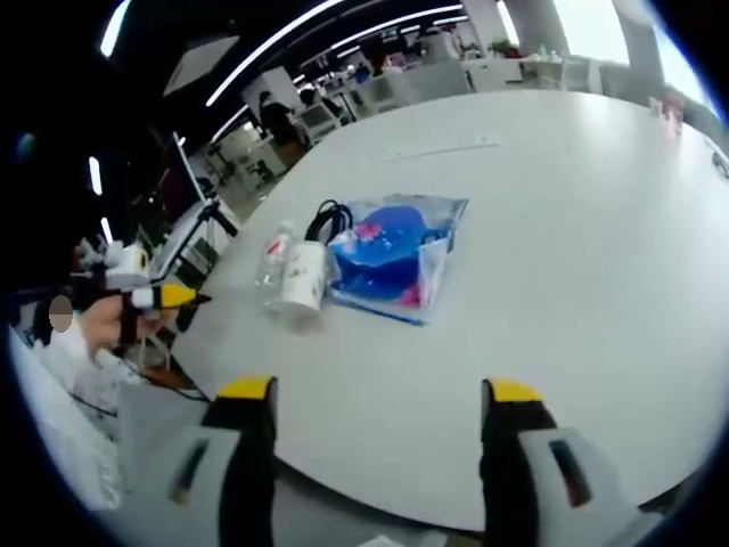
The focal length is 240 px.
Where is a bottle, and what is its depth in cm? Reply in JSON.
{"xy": [269, 274], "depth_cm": 32.3}
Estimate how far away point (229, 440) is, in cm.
5.4
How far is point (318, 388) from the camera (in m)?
0.231
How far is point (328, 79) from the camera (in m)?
2.577
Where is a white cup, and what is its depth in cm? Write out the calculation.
Pixel: (302, 285)
Edges: (283, 278), (324, 281)
Size in the image = √((324 − 283)² + (281 − 278)²) = 41 px
True size ≈ 5.0 cm
Depth = focal length × true size / size in the image = 240 × 5.0 / 41 = 29.3 cm
